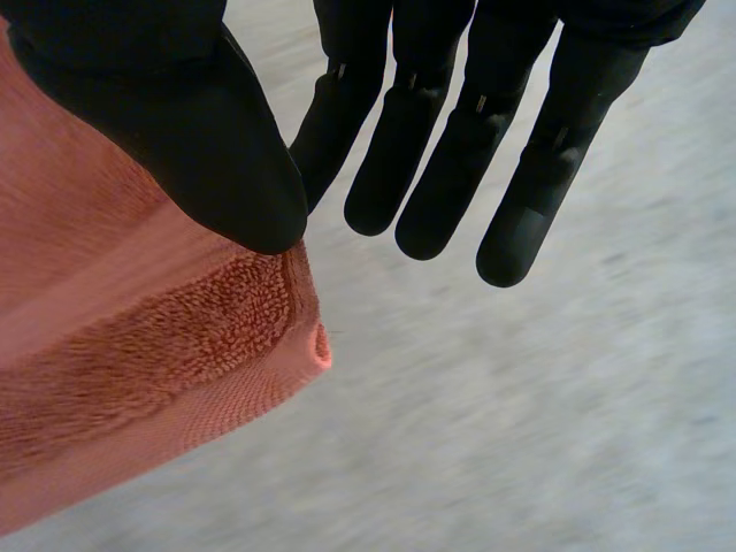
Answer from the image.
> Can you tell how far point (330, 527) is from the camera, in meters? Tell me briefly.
Along the camera's viewing axis, point (330, 527) is 0.487 m out.
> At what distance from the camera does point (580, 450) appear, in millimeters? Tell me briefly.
Point (580, 450) lies at roughly 572 mm from the camera.
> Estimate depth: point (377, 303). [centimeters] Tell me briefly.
The depth of point (377, 303) is 54.8 cm.
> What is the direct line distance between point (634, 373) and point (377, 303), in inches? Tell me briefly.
The distance from point (634, 373) to point (377, 303) is 14.6 in.
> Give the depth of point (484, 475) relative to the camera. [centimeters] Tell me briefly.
From the viewpoint of this photo, point (484, 475) is 53.8 cm away.
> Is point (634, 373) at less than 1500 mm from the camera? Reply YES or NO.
YES
